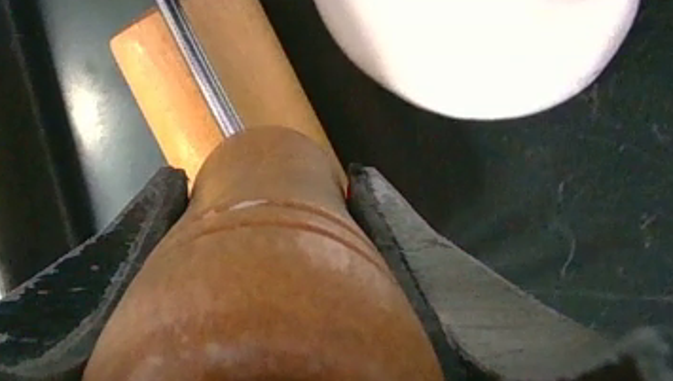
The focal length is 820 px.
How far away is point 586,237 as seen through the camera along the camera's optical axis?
0.217 meters

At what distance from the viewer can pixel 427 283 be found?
0.304 feet

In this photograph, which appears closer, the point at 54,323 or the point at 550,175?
the point at 54,323

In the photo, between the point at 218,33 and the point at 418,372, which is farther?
the point at 218,33

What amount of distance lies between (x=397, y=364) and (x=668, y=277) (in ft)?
0.643

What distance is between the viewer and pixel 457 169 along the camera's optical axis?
0.221 metres

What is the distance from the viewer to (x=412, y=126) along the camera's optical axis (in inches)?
8.71

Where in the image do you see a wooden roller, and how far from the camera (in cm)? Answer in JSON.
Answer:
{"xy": [209, 72], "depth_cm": 17.7}

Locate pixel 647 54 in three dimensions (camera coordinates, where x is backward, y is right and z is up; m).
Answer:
(-0.195, 0.073, 0.032)

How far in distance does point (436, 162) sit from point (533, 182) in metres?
0.025

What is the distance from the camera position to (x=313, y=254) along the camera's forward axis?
0.232ft

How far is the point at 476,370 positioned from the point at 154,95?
167 millimetres

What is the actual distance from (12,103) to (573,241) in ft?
0.573

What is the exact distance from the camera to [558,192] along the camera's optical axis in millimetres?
215

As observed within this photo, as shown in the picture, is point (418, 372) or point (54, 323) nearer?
point (418, 372)

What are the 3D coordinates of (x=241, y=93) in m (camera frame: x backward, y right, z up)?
(-0.190, -0.022, 0.023)

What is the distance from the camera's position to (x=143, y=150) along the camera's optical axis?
0.834ft

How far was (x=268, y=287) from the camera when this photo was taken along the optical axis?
66 millimetres
